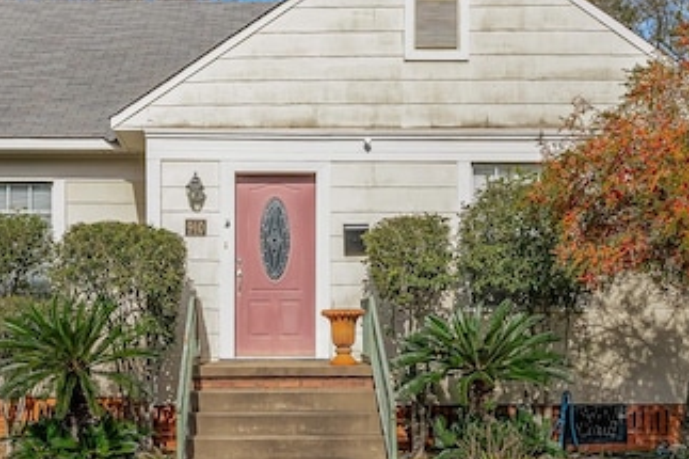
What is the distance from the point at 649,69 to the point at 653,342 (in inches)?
127

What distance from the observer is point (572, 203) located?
8.34 meters

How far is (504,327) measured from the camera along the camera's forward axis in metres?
8.66

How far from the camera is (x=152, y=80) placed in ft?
37.3

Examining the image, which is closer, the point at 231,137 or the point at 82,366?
the point at 82,366

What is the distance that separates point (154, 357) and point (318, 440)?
5.85 feet

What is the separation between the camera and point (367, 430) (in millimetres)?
8285

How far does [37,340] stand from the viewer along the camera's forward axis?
7969 millimetres

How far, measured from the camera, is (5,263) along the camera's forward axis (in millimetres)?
8867

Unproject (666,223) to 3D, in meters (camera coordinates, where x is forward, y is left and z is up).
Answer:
(7.68, -2.54, 0.07)

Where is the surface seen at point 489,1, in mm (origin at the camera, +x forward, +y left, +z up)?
(9931, -1543, 2443)

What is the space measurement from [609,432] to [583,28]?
4271 millimetres

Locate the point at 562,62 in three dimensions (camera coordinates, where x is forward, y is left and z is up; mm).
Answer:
(9994, -2294, 1775)

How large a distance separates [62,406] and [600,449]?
5.52 m

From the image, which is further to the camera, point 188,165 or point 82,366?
point 188,165

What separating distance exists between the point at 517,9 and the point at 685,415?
4.52 m

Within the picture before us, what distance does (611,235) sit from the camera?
8.29 m

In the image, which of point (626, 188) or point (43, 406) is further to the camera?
point (43, 406)

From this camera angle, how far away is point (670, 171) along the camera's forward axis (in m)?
7.63

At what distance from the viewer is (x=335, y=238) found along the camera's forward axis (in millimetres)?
9864

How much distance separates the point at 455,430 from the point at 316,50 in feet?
13.3
